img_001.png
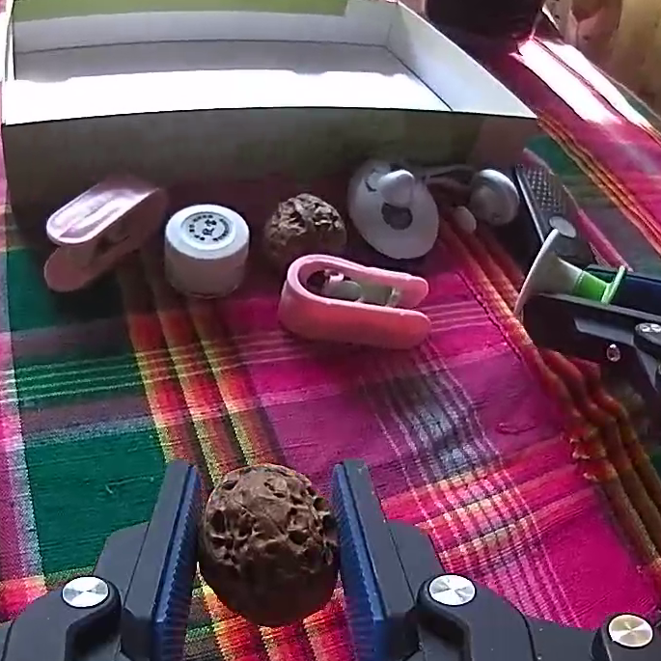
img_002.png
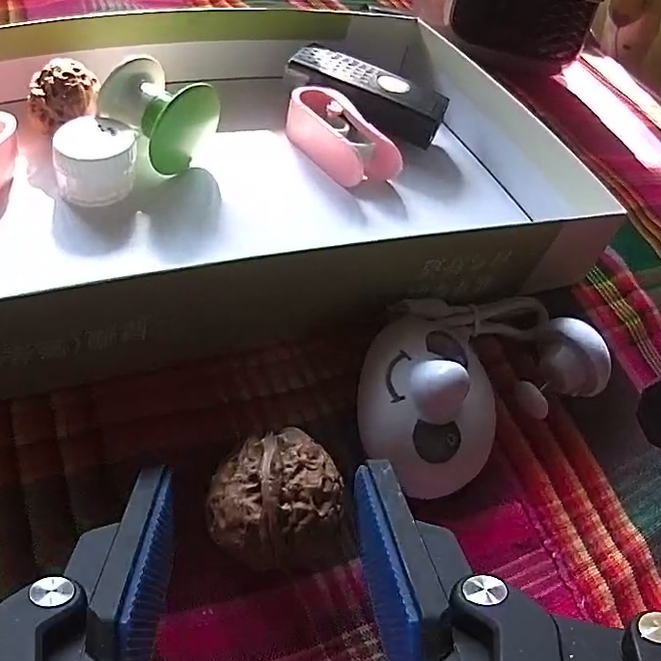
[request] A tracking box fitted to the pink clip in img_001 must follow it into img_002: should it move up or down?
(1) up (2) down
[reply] 1
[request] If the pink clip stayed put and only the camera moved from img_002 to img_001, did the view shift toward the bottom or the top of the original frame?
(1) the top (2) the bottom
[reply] 1
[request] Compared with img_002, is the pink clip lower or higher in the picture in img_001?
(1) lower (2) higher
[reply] 1
